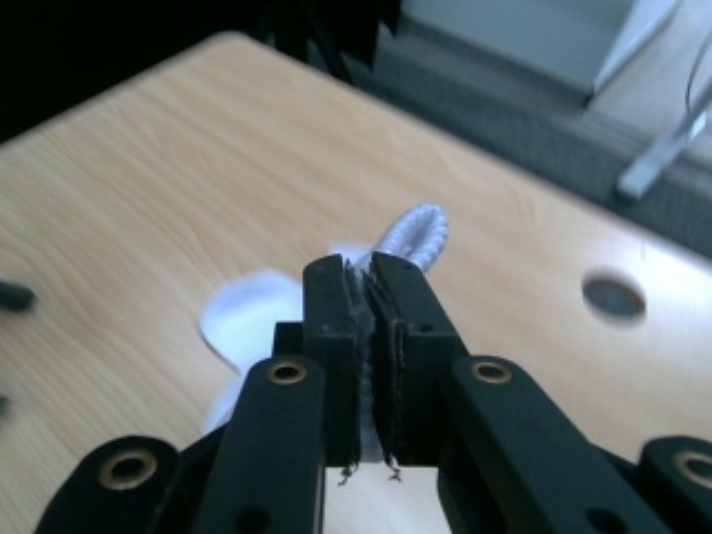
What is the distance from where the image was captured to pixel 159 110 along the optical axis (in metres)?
0.524

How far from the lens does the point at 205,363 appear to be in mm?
350

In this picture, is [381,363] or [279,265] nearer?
[381,363]

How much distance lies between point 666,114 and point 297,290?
67.67 inches

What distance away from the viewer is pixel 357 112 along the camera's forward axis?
544 mm

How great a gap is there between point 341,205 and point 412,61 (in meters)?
1.491

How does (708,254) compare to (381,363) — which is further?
(708,254)

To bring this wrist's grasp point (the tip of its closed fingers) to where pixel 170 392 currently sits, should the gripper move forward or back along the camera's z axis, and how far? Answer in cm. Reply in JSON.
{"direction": "forward", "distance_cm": 22.2}

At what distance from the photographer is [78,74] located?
0.816 m

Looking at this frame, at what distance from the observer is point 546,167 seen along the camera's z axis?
1469mm

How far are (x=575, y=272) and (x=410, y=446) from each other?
39.2cm

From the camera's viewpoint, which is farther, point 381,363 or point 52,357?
point 52,357

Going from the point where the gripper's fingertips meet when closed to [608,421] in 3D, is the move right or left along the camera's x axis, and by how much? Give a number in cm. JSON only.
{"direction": "right", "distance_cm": 17.5}

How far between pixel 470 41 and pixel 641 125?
638mm

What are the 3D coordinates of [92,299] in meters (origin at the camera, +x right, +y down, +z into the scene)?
(-0.214, 0.026, 0.375)

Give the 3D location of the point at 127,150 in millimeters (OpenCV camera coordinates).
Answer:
(-236, -121, 481)

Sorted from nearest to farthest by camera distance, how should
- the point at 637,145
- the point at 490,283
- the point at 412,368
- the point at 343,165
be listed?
the point at 412,368 < the point at 490,283 < the point at 343,165 < the point at 637,145

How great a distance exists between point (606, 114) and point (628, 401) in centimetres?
153.8

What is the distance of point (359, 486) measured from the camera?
0.309 m

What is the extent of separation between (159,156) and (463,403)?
482 mm

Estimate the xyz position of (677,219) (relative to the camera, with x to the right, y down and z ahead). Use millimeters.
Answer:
(864, -129, 1376)

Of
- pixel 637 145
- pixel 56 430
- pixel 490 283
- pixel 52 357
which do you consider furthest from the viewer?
pixel 637 145

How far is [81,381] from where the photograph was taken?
33.4 centimetres

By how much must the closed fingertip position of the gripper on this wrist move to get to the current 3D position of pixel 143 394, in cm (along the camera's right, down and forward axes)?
(-15.1, 8.5, 21.9)

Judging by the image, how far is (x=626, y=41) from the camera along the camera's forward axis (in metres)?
1.588

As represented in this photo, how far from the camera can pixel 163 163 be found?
473 millimetres

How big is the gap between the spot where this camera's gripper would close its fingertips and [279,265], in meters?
0.303
